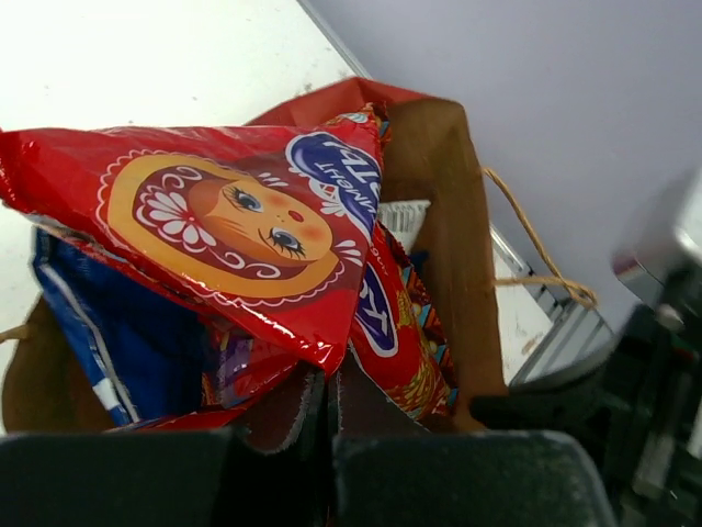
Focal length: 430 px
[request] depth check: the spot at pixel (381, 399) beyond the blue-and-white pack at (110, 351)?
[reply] no
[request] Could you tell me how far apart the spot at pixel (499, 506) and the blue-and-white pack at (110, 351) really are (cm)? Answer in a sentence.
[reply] As the crow flies, the spot at pixel (499, 506) to the blue-and-white pack at (110, 351) is 17.3 cm.
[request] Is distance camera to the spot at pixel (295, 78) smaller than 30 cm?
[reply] no
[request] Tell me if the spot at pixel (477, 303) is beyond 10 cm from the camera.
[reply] yes
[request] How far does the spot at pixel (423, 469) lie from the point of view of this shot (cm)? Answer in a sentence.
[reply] In camera coordinates, the spot at pixel (423, 469) has a depth of 3.2 cm.
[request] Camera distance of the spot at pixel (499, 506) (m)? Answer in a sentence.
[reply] The spot at pixel (499, 506) lies at roughly 0.030 m from the camera.
